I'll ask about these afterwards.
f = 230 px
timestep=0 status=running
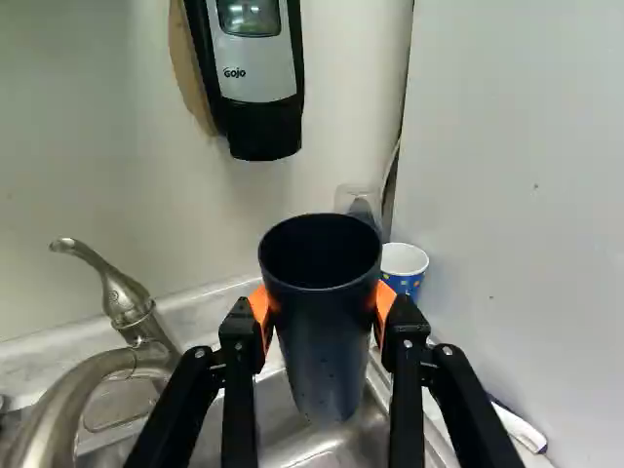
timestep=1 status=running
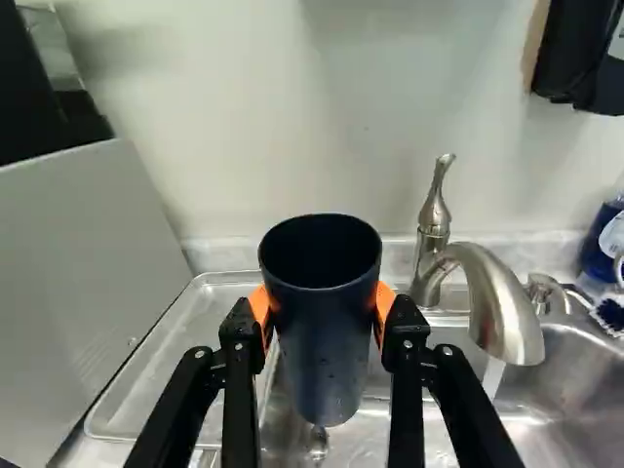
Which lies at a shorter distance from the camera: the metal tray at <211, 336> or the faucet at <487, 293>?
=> The faucet
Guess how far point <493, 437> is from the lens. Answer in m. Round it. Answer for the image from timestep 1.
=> 0.08m
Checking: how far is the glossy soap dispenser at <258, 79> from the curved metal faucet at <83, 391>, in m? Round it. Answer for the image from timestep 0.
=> 0.31m
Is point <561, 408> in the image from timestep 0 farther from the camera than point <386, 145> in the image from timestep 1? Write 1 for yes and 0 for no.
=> 0
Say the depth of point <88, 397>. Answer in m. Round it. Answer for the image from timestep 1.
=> 0.30m
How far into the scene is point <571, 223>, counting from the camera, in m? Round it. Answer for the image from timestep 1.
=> 0.44m
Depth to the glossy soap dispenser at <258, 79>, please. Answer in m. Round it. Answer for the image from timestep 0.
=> 0.23m
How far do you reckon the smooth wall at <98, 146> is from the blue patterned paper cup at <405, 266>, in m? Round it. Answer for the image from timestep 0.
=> 0.45m
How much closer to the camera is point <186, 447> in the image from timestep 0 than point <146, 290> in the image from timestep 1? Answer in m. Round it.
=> 0.30m
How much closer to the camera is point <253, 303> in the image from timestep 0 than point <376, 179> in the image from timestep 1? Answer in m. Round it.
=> 0.30m
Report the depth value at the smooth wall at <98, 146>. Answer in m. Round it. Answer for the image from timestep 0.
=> 0.28m
